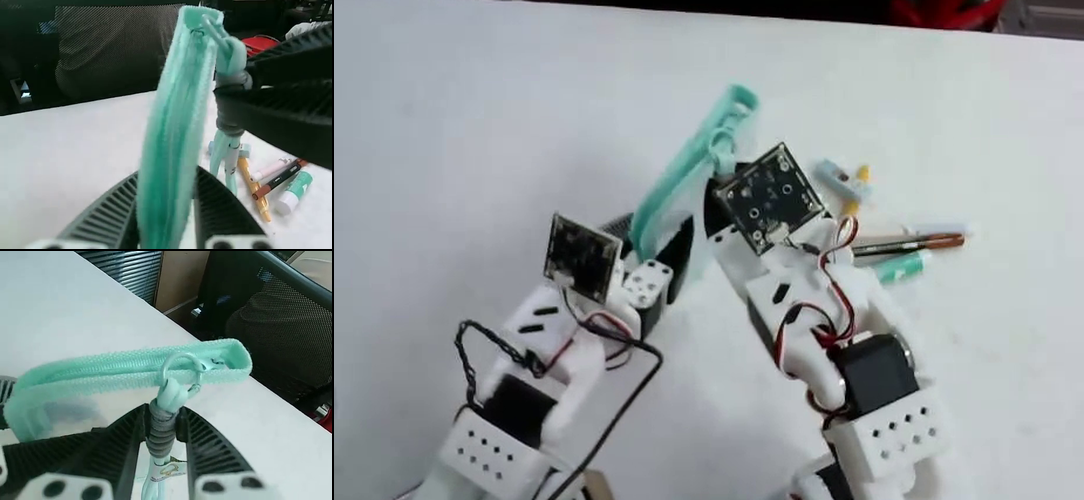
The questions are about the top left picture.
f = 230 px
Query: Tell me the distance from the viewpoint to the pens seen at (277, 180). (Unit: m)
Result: Looks like 0.301 metres.
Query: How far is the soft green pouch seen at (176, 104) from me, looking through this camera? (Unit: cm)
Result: Depth: 11.1 centimetres.
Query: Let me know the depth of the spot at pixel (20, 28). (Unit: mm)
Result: Roughly 488 millimetres.
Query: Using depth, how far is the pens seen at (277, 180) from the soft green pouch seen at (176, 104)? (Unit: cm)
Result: About 24.8 centimetres, straight-line.
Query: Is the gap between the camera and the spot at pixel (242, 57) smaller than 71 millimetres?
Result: nope
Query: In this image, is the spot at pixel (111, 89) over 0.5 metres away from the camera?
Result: yep
